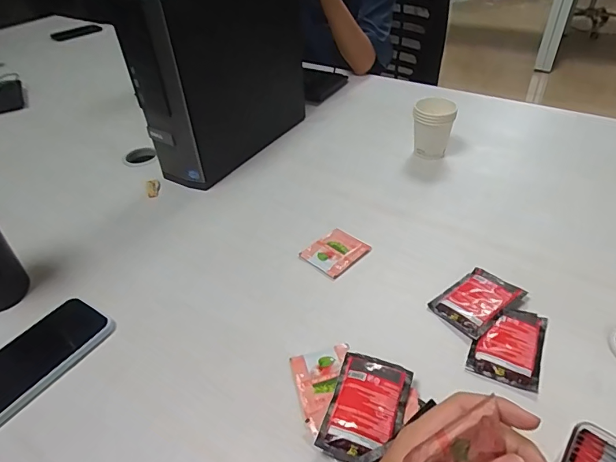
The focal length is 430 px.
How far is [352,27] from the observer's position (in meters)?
0.932

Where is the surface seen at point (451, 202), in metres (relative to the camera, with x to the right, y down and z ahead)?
(0.231, -0.045, 0.701)

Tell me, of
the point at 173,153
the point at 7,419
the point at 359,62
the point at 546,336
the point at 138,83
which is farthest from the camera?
the point at 359,62

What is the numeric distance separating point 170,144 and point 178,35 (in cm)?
16.9

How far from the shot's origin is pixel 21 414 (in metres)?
0.426

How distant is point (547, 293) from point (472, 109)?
1.330ft

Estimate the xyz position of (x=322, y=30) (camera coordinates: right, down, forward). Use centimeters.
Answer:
(2.9, -40.6, 88.0)

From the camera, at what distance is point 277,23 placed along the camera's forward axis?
27.83 inches

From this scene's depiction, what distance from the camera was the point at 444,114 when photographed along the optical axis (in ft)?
2.333

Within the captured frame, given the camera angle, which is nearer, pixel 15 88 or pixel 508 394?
pixel 508 394

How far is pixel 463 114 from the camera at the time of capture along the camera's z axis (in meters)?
0.793

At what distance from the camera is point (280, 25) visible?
71.4 centimetres

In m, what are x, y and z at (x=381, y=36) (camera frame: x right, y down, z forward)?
(0.171, -0.455, 1.017)

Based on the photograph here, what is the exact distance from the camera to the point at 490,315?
1.582ft

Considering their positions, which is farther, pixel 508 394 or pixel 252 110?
pixel 252 110

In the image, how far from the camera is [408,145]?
0.777 meters

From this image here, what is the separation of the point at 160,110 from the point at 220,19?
153 millimetres

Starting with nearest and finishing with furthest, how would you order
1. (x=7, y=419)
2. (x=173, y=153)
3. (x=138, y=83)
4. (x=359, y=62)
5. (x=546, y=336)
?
1. (x=7, y=419)
2. (x=546, y=336)
3. (x=138, y=83)
4. (x=173, y=153)
5. (x=359, y=62)

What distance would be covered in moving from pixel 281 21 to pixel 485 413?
65.5cm

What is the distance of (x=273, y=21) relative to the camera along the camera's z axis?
2.289 feet

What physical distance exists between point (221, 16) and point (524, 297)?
53.4 centimetres

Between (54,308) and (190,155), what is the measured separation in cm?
28.5

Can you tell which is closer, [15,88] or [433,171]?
[433,171]
